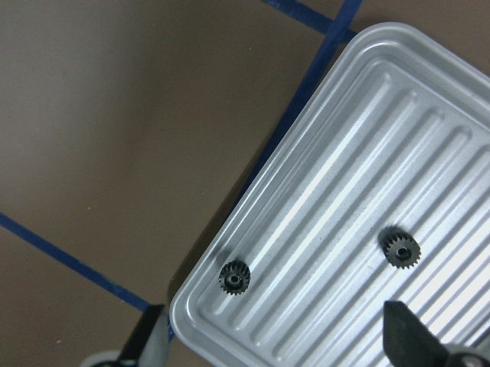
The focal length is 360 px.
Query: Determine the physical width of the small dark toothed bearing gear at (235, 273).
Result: Width-wise, the small dark toothed bearing gear at (235, 273) comes in at 2.1 cm.
